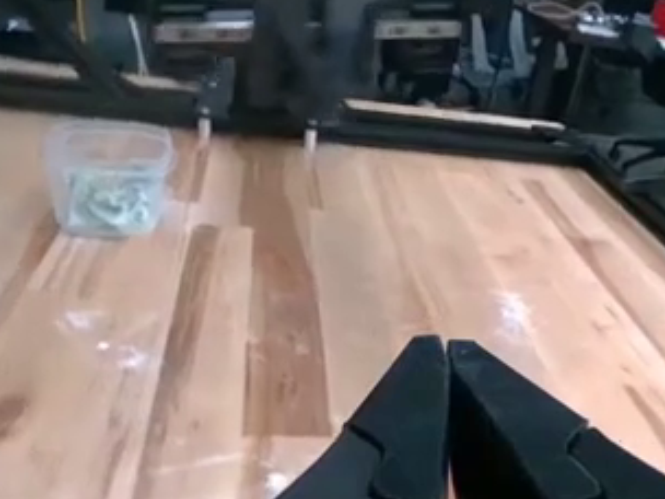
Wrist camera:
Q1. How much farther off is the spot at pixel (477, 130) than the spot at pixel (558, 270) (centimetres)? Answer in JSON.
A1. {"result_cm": 26.8}

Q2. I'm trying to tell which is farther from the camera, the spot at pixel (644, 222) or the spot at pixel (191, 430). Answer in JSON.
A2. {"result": "spot at pixel (644, 222)"}

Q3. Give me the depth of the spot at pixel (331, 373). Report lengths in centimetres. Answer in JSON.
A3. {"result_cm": 39.6}

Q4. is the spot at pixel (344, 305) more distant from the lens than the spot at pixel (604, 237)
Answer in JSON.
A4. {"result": false}

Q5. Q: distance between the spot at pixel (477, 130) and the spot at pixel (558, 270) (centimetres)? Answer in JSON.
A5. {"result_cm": 30.9}

